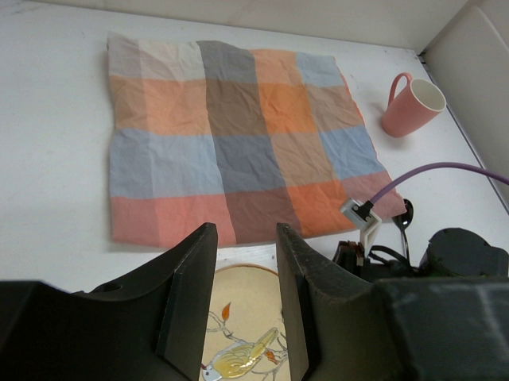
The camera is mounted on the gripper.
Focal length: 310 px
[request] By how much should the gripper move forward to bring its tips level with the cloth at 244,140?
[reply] 30.8 cm
